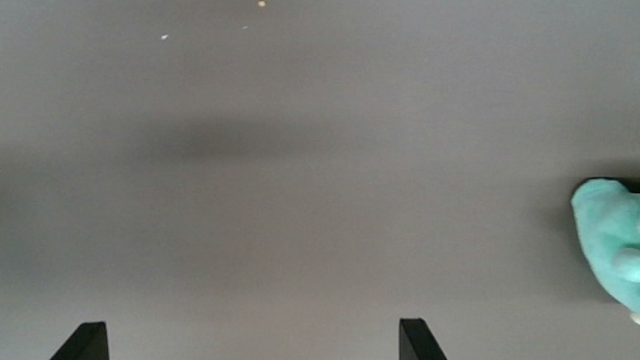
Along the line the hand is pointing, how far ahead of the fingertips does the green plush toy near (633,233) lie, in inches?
6.6 in

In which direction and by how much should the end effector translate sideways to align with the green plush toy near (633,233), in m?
0.250 m right

